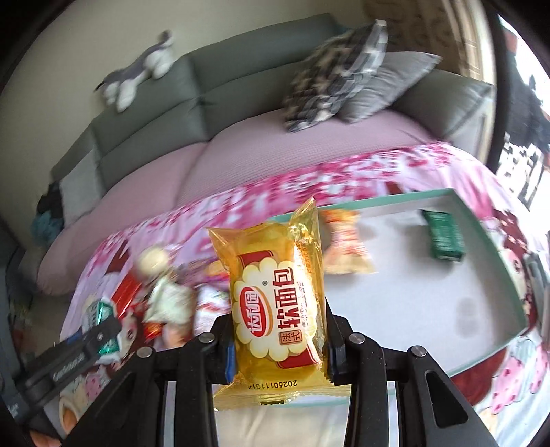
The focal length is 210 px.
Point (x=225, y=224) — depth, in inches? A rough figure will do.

14

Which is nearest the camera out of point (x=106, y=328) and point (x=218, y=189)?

point (x=106, y=328)

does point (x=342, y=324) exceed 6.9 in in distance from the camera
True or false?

False

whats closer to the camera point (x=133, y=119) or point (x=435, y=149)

point (x=435, y=149)

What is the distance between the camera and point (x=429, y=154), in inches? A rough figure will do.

13

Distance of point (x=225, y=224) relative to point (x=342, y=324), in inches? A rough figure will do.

12

